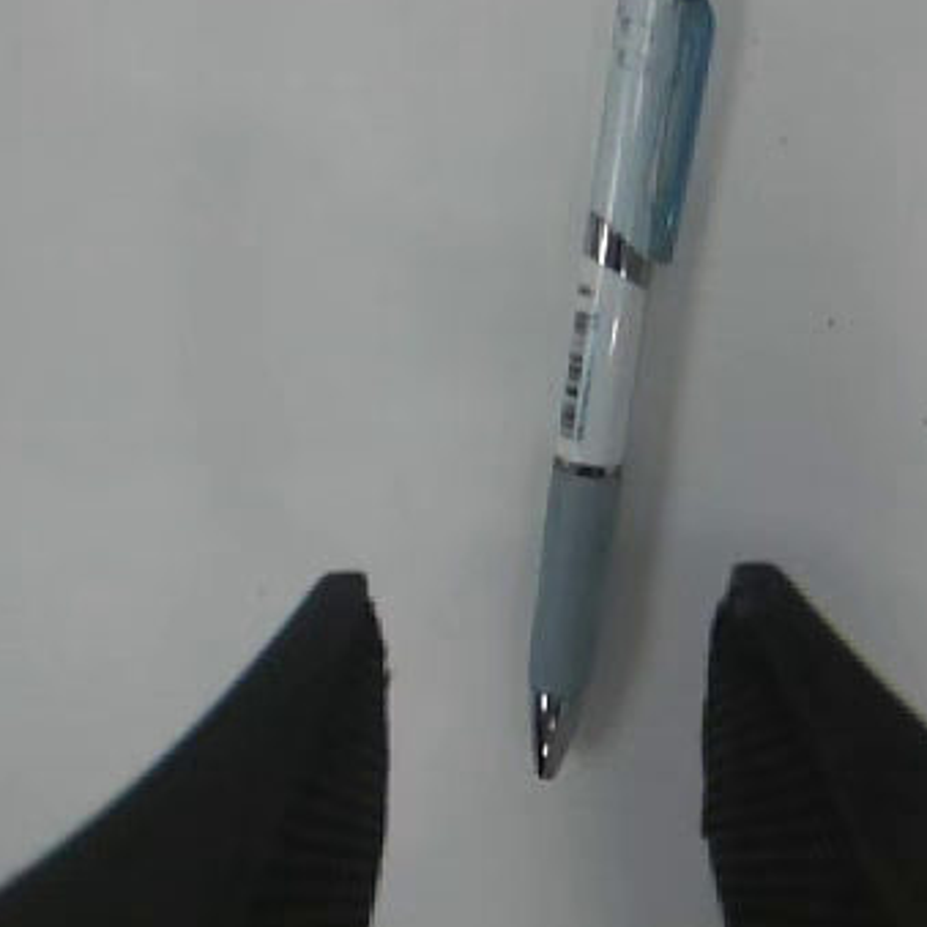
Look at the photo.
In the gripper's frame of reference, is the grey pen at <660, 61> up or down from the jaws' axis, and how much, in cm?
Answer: up 2.3 cm
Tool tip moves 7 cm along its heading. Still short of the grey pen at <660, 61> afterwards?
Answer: yes
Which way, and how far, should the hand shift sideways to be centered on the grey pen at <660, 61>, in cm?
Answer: right 2.1 cm
